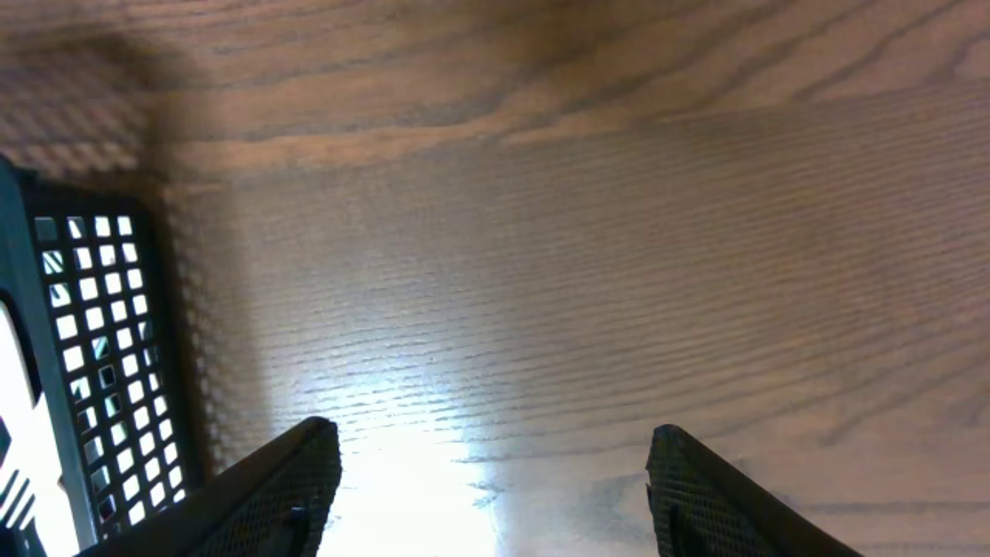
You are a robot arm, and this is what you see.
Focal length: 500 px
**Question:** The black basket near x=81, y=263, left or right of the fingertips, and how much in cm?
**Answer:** Roughly 16.2cm to the left.

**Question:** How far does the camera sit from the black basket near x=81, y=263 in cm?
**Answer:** Depth: 19.6cm.

